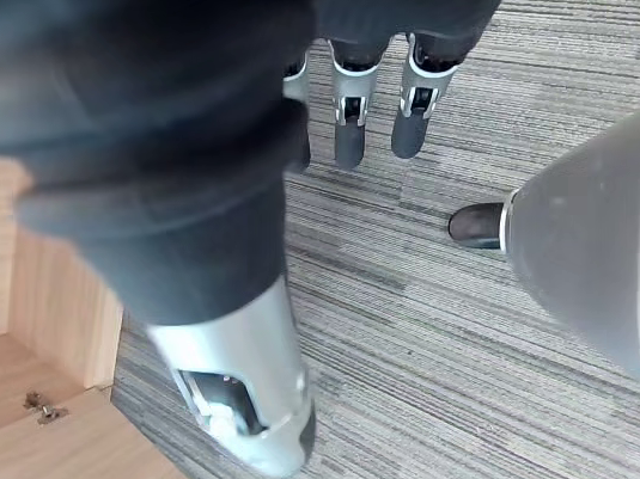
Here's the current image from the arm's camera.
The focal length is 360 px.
distance camera pixel <14, 386>
Give it in centimetres. Answer: 77.0 cm.
When you look at this photo, can you tell me which of the two, pixel <488, 41> or pixel <84, 331>, is positioned farther away from the camera that took it? Answer: Pixel <84, 331>.
Depth order question: does pixel <364, 281> come after pixel <270, 455> going away from the camera? Reply YES or NO. Answer: YES.
depth from camera for pixel <330, 167>
Give it in centimetres. Answer: 63.4 cm.
what's the real distance pixel <330, 167> to pixel <561, 392>
Give it in centimetres. Answer: 48.3 cm.
Along the viewing direction, how far away is pixel <561, 392>? Give it in centimetres. Answer: 52.1 cm.
Calculate the distance from pixel <14, 386> to pixel <270, 455>. Give it in centimetres. Answer: 100.9 cm.
